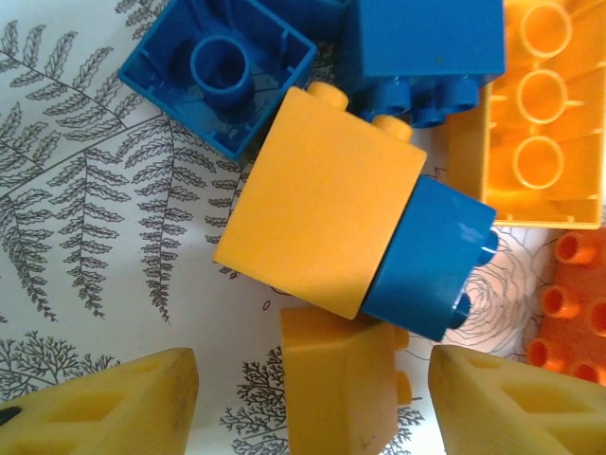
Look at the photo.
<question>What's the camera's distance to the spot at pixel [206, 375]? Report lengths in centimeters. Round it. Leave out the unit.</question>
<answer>11</answer>
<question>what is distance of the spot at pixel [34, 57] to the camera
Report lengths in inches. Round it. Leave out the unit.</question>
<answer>4</answer>
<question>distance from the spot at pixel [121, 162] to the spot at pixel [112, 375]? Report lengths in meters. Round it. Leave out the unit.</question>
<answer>0.06</answer>
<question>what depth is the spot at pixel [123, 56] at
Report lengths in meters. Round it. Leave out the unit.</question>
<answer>0.10</answer>
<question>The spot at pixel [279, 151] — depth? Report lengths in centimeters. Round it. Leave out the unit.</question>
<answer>7</answer>
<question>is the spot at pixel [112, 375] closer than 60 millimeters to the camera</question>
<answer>no</answer>
